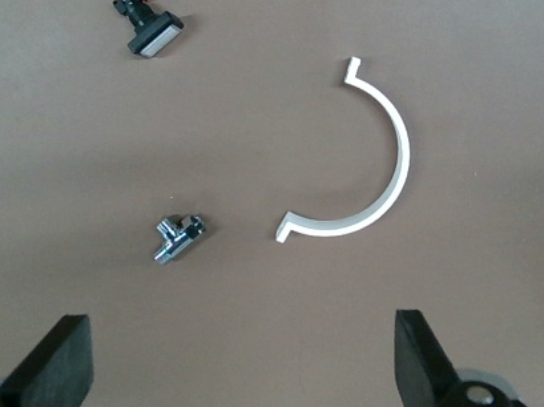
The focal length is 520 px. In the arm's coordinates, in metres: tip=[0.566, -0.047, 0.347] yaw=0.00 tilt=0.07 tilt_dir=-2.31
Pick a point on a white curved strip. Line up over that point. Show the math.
White curved strip: pixel (293, 222)
Where the gripper would land: (286, 140)
Offset right in the picture ~ 0.006 m
Offset up in the picture ~ -0.080 m
Picture right, in the arm's axes = (cos(yaw), sin(yaw)) = (cos(0.00), sin(0.00)) = (1.000, 0.000)
Picture up, in the arm's axes = (-sin(yaw), cos(yaw)) = (0.000, 1.000)
Move = offset right * picture right + offset up * picture up = 0.006 * (1.000, 0.000) + (-0.080) * (0.000, 1.000) = (0.006, -0.080) m
Target = tip + move = (0.566, -0.047) + (0.006, -0.080) = (0.572, -0.127) m
Distance to move = sqrt(0.006**2 + (-0.080)**2) = 0.080 m
Lined up already (within 0.02 m)? 0.080 >= 0.02, so no
